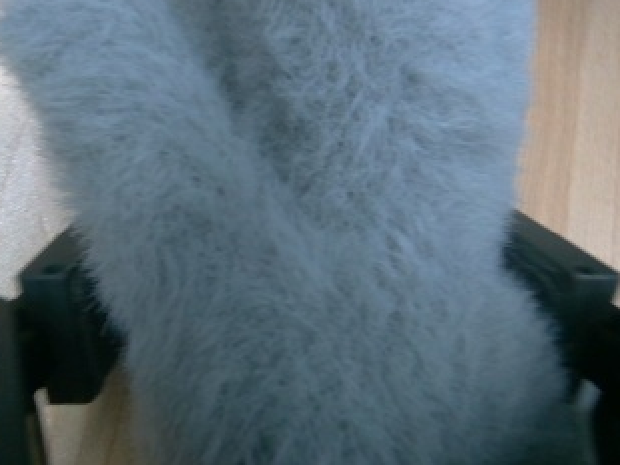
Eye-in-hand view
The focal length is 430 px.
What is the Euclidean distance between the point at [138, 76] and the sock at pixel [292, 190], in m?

0.030

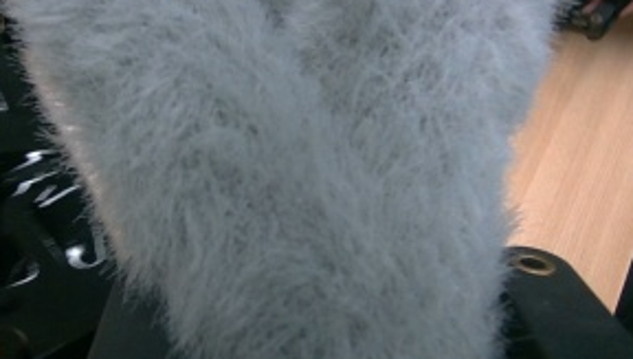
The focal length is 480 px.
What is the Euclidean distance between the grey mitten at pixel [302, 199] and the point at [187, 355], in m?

0.026

